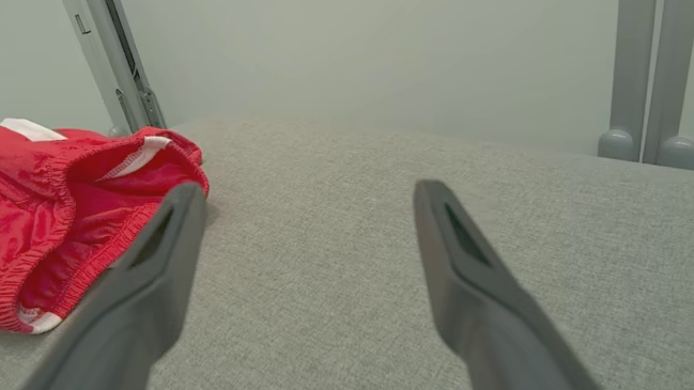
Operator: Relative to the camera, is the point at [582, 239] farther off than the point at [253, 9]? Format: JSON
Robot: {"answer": false}
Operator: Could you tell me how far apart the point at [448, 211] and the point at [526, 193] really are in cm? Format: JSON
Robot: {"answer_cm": 28.9}
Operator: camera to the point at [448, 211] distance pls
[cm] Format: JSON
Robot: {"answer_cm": 10.4}
